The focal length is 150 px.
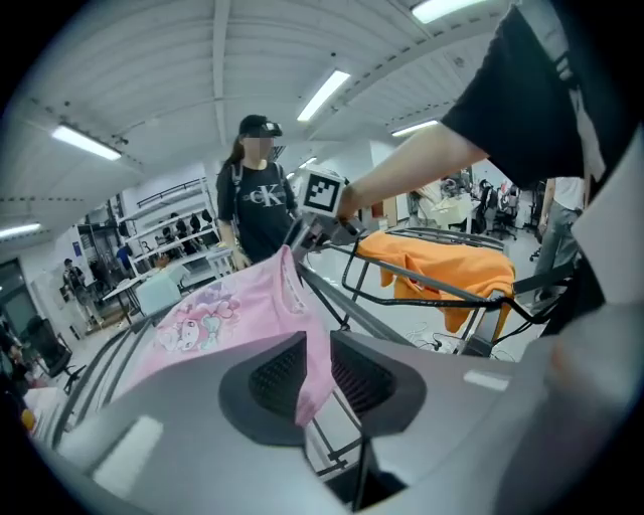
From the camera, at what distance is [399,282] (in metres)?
0.357

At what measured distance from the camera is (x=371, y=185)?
0.249 metres

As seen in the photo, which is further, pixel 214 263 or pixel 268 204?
pixel 214 263

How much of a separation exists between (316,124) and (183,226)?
3447 millimetres

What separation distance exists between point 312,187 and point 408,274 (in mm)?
224

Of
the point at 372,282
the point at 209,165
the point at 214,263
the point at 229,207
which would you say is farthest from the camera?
the point at 209,165

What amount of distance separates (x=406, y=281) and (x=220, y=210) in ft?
3.099

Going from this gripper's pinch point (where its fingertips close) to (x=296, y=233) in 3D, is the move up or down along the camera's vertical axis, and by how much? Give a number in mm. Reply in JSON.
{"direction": "up", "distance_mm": 106}

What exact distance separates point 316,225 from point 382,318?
123.7 centimetres

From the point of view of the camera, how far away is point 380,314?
1268 millimetres

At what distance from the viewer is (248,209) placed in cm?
80.2

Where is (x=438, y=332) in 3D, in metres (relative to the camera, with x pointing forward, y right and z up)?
(0.920, 0.893, -0.567)

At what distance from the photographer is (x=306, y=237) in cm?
28.1

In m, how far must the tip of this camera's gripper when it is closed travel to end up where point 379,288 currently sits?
1.681

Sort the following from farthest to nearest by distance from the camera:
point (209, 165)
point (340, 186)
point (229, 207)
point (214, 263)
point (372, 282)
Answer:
point (209, 165)
point (372, 282)
point (214, 263)
point (229, 207)
point (340, 186)

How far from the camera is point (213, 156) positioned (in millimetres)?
2484

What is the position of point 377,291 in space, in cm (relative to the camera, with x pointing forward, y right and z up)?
(158.8, 62.2, -36.2)

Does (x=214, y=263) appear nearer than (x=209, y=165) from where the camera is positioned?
Yes

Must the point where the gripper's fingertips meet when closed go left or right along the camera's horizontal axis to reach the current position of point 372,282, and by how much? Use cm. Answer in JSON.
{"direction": "right", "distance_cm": 61.8}

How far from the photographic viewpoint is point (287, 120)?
244.4 centimetres

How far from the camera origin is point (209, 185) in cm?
263.2

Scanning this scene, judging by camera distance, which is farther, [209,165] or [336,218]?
[209,165]

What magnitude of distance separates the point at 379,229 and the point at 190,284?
435.0cm

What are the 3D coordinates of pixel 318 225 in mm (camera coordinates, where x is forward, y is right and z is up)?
(271, -5, 59)

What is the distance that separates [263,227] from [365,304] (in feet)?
3.831

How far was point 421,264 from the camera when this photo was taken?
0.296 metres

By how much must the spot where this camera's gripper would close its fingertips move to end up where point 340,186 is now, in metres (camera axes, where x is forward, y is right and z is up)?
(0.117, 0.023, 0.168)
